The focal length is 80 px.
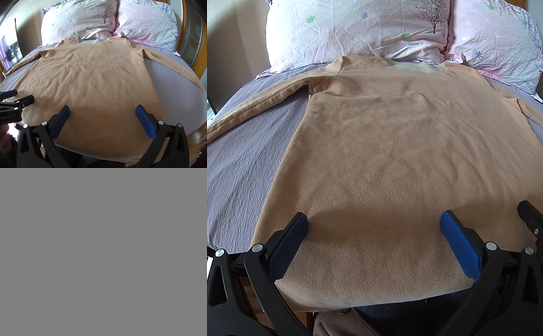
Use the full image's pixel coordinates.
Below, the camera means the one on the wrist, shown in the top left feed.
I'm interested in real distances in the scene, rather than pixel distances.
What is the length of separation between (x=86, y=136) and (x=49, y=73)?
18.3 cm

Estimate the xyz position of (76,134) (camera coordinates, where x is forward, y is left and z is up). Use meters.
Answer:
(0.086, 0.035, -0.067)

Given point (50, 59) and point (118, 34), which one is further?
point (118, 34)

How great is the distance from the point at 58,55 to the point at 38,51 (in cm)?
29.6

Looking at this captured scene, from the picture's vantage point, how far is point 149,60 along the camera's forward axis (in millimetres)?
234

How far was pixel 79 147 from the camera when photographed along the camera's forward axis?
74 mm

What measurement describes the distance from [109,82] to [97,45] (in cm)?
21.5

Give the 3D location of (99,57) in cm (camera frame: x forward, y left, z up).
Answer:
(22.7, 1.0, 8.1)

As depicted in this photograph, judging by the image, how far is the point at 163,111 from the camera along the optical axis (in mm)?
103

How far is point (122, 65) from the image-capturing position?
7.82 inches

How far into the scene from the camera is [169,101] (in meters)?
0.12

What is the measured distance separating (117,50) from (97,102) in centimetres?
22.3

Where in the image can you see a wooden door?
[195,60]

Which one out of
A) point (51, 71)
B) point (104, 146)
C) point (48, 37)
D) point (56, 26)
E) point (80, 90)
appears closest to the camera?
point (104, 146)

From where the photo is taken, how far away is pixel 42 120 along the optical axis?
9.2cm

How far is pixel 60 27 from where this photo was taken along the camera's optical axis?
0.32m

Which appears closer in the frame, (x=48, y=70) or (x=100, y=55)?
(x=48, y=70)

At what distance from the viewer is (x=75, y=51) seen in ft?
0.87
